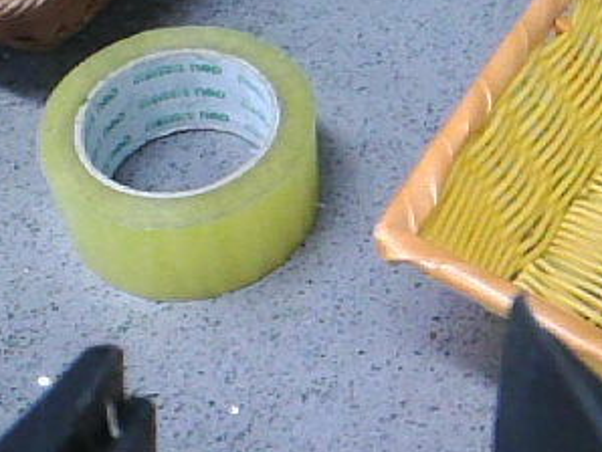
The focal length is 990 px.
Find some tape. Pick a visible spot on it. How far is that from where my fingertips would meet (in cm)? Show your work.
Where the fingertips would meet: at (324, 410), depth ~ 11.7 cm
Tape: at (198, 243), depth ~ 36.7 cm
Ahead = object depth - fingertip depth = 36.7 - 11.7 = 25.0 cm
Right of the fingertips ~ -4.0 cm
Down from the fingertips ~ 0.7 cm
Distance = sqrt(ahead**2 + right**2 + down**2) = sqrt(25.0**2 + (-4.0)**2 + 0.7**2) = 25.3 cm
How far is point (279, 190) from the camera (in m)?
0.372
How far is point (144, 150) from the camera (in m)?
0.450
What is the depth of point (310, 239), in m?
0.412
